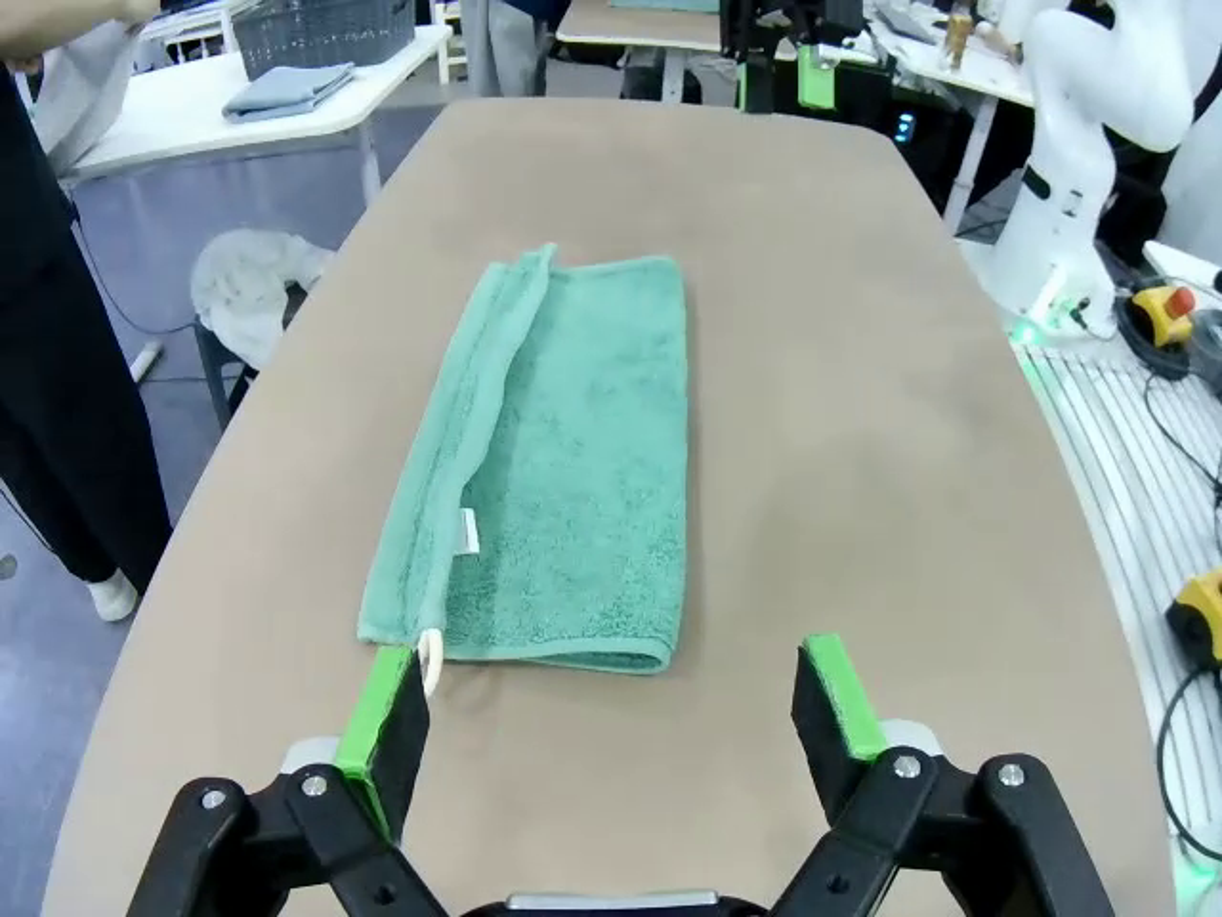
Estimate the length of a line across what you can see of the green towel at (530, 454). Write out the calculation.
Real size ≈ 16.8 cm
Endpoints: (414, 444), (684, 469)
Size in pixels = √((684 − 414)² + (469 − 444)²) = 271 px
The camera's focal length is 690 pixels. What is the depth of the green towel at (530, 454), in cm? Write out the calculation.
Depth = focal length × real size ÷ size in pixels = 690 × 16.8 ÷ 271 = 42.8 cm
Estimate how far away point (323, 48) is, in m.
0.993
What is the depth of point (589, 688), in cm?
32.7
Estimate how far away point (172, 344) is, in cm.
187.6
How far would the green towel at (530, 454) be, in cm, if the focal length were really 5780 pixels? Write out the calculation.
Depth = focal length × real size ÷ size in pixels = 5780 × 16.8 ÷ 271 = 358.3 cm
